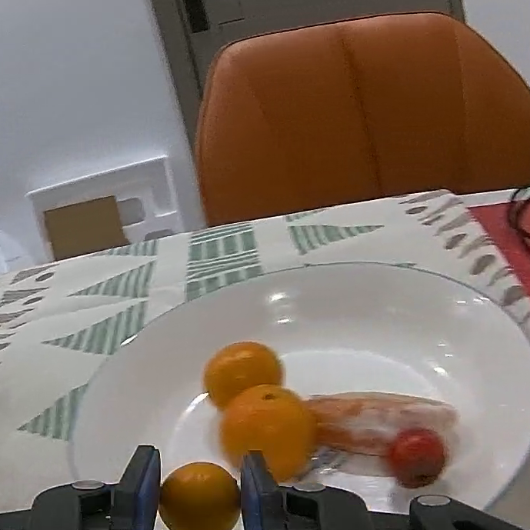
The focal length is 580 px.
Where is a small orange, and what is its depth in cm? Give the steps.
Pixel: (245, 365)
Opposite edges: (204, 386), (276, 355)
Span in the image = √((276 − 204)² + (386 − 355)²) = 78 px
True span ≈ 3.7 cm
Distance from the camera = focal length × true span / span in the image = 580 × 3.7 / 78 = 27.5 cm
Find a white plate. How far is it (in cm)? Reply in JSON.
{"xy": [348, 327], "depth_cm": 29.9}
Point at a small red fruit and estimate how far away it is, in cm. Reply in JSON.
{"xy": [416, 455], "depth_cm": 20.3}
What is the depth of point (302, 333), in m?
0.309
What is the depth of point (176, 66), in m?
1.541
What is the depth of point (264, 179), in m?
0.679
